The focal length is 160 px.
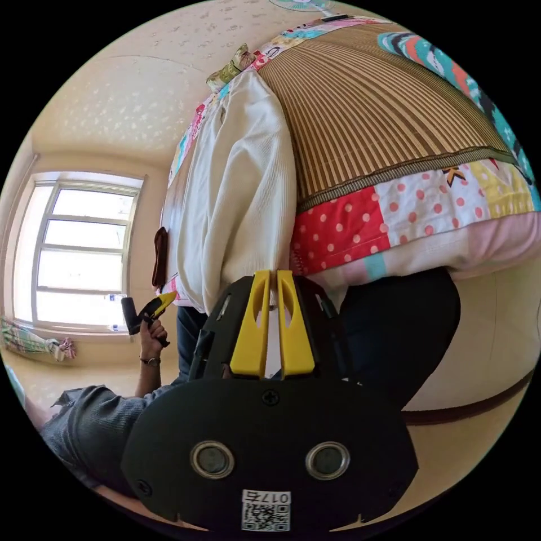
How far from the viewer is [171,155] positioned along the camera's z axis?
5.729ft

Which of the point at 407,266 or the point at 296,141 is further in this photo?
the point at 296,141

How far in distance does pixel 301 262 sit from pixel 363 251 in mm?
102

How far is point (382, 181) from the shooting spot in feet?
0.485

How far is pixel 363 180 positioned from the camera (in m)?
0.165

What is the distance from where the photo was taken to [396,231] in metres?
0.146

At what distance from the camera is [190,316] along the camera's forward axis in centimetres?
80.5

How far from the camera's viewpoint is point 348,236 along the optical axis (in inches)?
7.50

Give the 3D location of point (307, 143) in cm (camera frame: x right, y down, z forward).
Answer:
(7.1, -24.4, 22.4)

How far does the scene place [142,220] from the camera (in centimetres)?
187.6

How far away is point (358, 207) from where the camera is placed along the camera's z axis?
0.174 metres

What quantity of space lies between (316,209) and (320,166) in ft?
0.256

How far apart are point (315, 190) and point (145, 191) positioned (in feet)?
9.451

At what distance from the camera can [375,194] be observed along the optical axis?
15.7cm

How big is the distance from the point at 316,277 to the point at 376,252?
0.100 metres

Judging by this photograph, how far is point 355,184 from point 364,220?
54 millimetres

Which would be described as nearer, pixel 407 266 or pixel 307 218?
pixel 407 266

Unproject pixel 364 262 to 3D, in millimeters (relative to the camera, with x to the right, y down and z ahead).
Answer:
(126, -19, 186)

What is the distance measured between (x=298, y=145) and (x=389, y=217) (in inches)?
8.69

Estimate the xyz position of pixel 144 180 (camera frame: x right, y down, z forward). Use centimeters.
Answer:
(-202.0, -155.2, 178.1)
